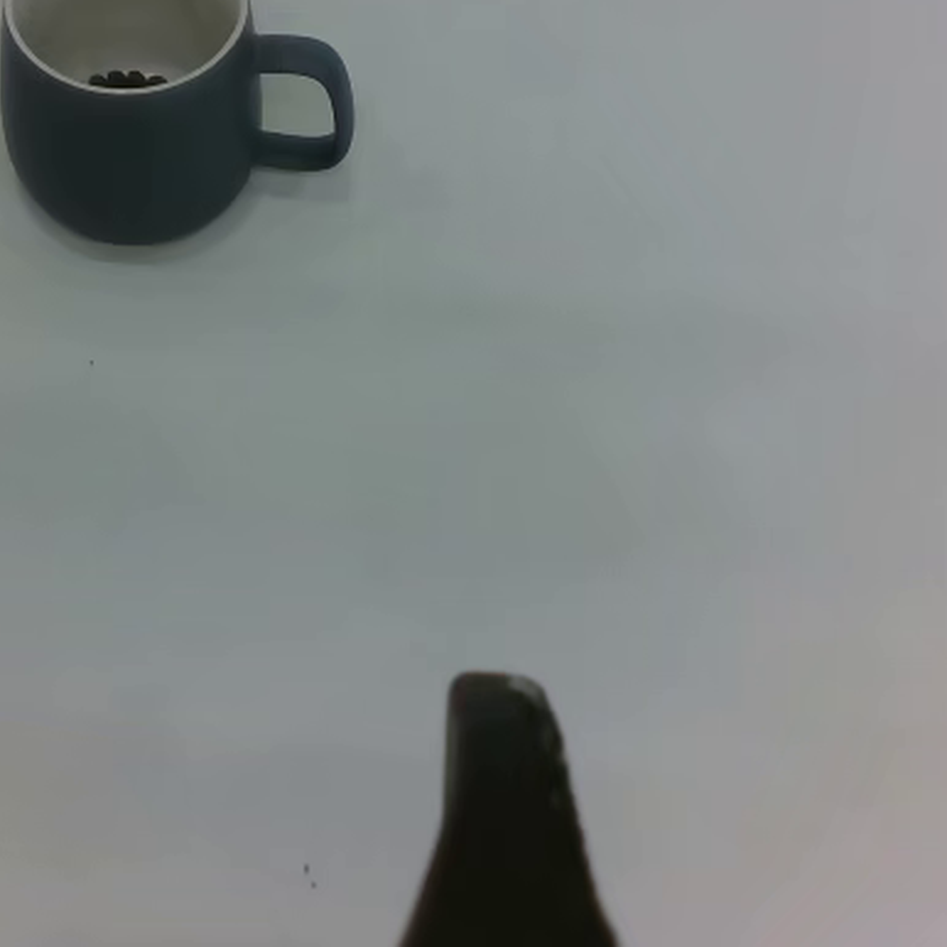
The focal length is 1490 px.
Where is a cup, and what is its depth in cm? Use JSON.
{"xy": [131, 114], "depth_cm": 49.9}
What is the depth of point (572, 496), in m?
0.517
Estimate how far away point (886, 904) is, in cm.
45.5
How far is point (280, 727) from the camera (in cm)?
47.5
